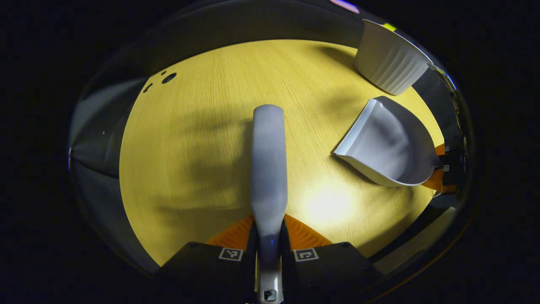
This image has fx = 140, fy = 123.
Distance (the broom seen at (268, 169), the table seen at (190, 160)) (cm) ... 14.5
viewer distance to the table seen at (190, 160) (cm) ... 18.9
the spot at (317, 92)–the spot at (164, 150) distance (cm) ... 32.2
